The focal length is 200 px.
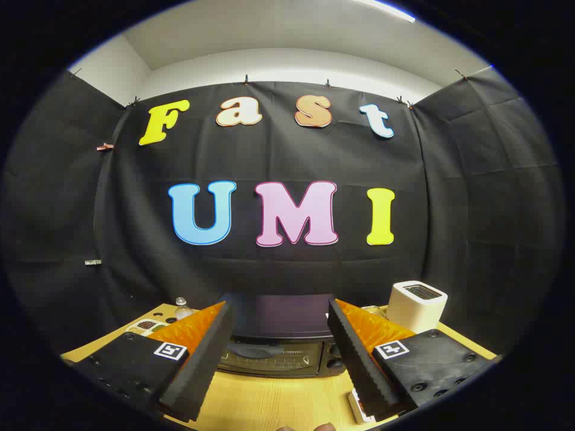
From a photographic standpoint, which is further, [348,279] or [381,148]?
[381,148]

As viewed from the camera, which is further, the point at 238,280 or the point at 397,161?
the point at 397,161

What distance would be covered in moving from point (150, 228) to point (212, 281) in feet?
1.327

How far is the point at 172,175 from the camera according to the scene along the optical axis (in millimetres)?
808

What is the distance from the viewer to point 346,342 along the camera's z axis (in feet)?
0.278

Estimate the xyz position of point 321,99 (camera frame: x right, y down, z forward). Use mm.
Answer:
(209, -804, 970)

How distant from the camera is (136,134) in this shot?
0.790m

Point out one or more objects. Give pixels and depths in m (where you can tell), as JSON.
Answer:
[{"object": "wooden table", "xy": [275, 398]}, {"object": "black toaster oven", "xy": [279, 338], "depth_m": 0.284}, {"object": "white pop-up toaster", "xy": [418, 304], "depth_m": 0.400}, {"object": "small clear bottle", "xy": [182, 308]}]

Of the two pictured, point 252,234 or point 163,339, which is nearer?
point 163,339

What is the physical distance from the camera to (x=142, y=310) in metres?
0.655

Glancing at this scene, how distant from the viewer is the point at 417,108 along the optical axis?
3.352 ft

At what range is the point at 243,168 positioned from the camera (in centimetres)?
85.6

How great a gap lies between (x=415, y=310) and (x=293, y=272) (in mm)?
530

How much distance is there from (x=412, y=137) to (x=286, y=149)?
0.882 metres

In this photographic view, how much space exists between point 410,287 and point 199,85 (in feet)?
5.291

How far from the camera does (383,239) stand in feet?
2.863

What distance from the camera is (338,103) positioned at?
0.979 m

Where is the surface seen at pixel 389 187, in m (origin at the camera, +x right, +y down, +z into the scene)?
(0.532, -0.175, 0.924)
